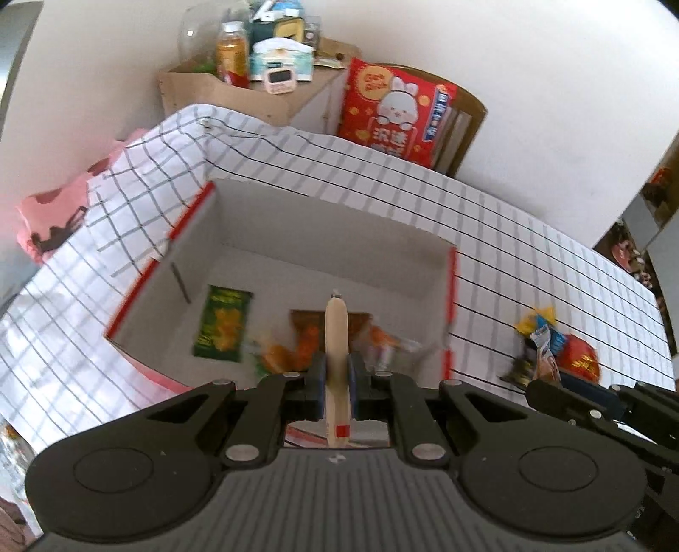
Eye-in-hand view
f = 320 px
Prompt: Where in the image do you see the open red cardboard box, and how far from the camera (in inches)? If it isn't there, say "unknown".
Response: (450, 293), 11 in

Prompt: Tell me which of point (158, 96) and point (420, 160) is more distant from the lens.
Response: Point (420, 160)

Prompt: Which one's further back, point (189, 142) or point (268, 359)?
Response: Point (189, 142)

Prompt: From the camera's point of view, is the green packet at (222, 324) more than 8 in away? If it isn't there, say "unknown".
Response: Yes

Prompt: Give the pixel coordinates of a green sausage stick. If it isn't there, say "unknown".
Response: unknown

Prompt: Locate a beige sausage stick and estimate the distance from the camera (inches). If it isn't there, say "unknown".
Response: (336, 340), 5 in

